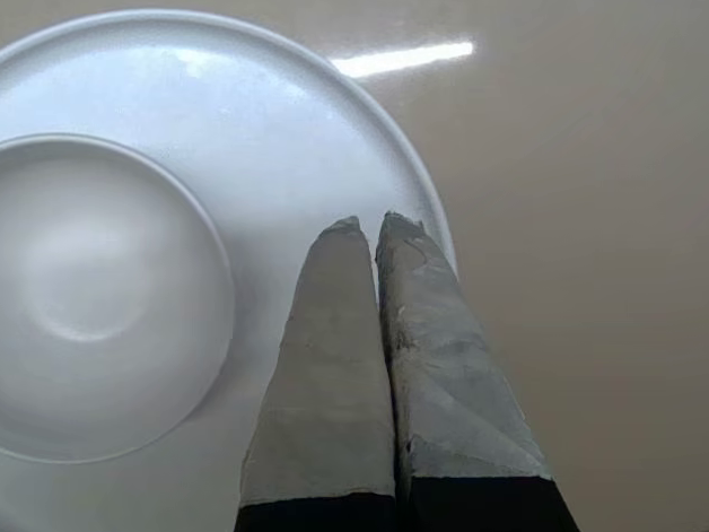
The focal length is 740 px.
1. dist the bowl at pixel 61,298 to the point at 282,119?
12.2 cm.
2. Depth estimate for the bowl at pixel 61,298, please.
30.6 cm.
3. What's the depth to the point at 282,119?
31.8 cm.
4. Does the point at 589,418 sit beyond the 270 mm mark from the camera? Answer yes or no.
Yes.
